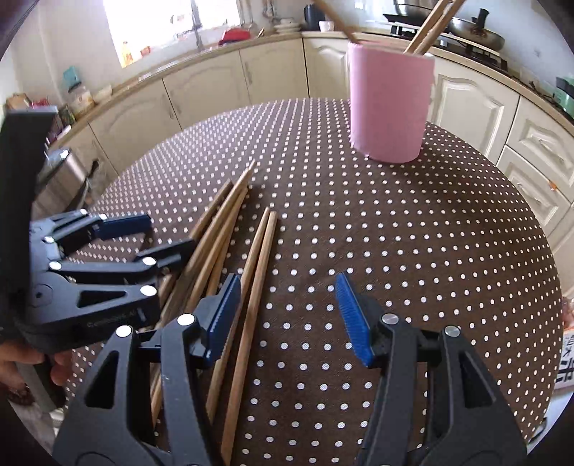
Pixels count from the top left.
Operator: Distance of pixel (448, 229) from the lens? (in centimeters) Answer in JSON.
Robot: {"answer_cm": 14.6}
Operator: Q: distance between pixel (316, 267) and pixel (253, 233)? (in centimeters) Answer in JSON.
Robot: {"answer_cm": 5.6}
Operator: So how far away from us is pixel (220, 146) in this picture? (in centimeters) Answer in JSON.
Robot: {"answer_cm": 27.1}
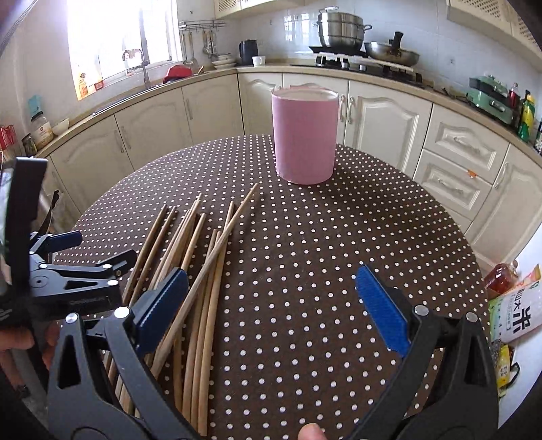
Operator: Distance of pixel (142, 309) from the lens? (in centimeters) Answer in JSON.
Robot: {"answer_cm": 6.7}
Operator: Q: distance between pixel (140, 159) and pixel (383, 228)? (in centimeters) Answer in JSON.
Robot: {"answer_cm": 124.6}
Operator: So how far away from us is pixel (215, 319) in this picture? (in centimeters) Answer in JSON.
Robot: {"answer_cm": 13.9}
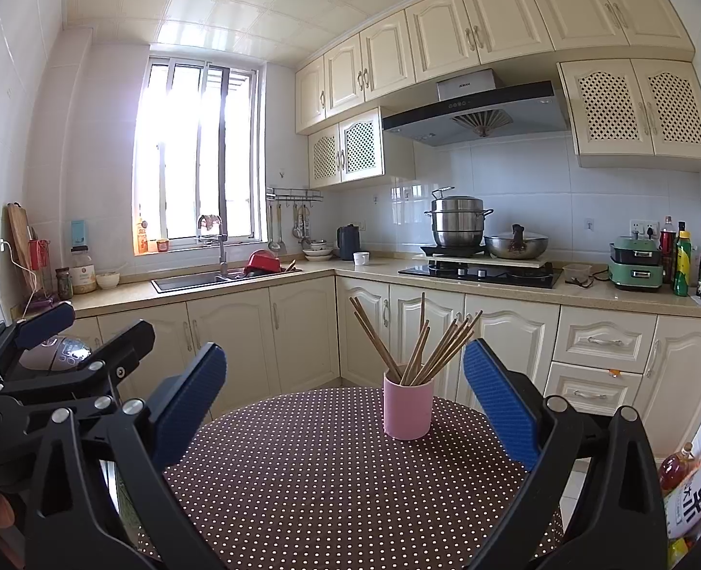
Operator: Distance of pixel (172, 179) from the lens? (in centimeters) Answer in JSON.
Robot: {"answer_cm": 157.3}
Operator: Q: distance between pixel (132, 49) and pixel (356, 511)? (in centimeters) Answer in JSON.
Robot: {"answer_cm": 235.4}
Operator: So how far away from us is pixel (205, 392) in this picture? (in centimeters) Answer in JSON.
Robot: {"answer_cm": 9.0}
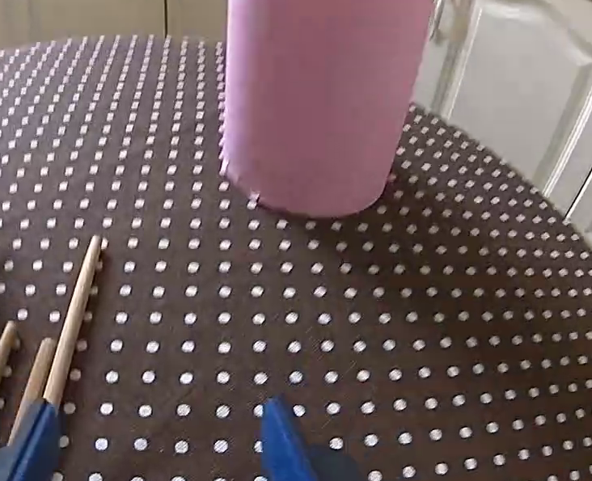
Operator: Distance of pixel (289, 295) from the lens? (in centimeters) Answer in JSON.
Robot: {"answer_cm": 19.4}
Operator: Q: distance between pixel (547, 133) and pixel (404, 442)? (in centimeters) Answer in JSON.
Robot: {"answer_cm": 86.8}
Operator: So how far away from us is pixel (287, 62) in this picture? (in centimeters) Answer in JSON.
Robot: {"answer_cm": 17.5}
